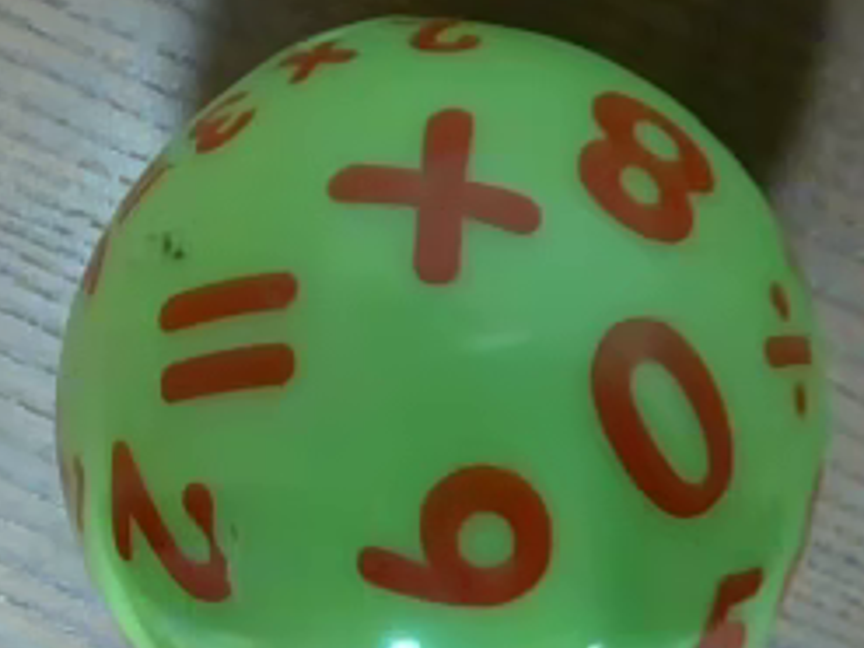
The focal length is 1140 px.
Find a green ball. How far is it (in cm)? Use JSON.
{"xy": [438, 450], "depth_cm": 7.1}
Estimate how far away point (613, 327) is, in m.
0.07
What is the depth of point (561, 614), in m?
0.07
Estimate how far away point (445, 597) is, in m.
0.07
